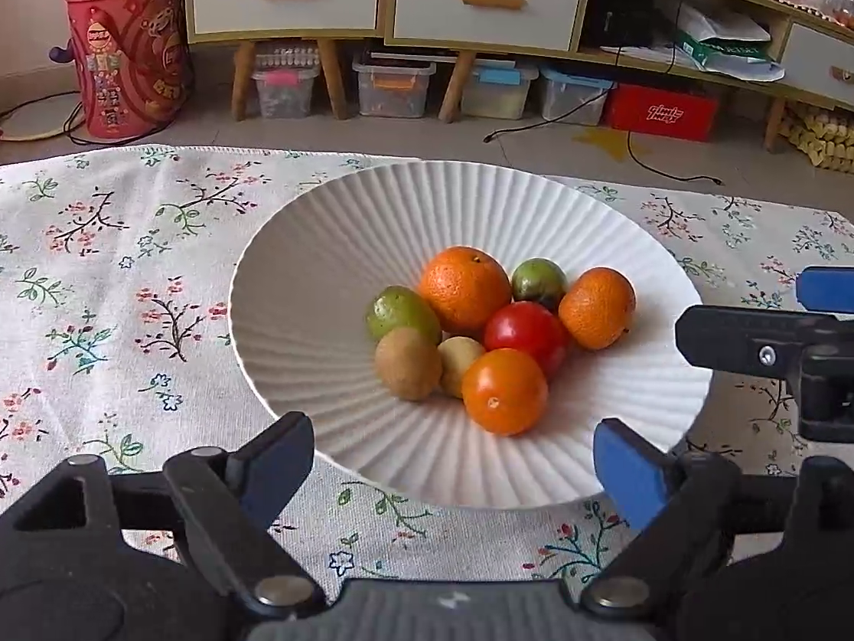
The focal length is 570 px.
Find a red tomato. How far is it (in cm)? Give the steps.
Pixel: (524, 327)
Endpoints: (491, 316), (566, 351)
Span in the image = √((566 - 491)² + (351 - 316)²) = 83 px
Real span ≈ 3.5 cm
Depth = focal length × real span / span in the image = 570 × 3.5 / 83 = 24.0 cm
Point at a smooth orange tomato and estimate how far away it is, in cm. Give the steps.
Pixel: (503, 386)
Endpoints: (504, 348), (504, 435)
Span in the image = 435 - 348 = 87 px
Real span ≈ 3.2 cm
Depth = focal length × real span / span in the image = 570 × 3.2 / 87 = 21.0 cm
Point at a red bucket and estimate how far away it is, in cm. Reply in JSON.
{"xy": [128, 54], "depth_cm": 94.7}
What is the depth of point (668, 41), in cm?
116.0
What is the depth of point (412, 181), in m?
0.313
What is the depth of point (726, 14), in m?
1.174
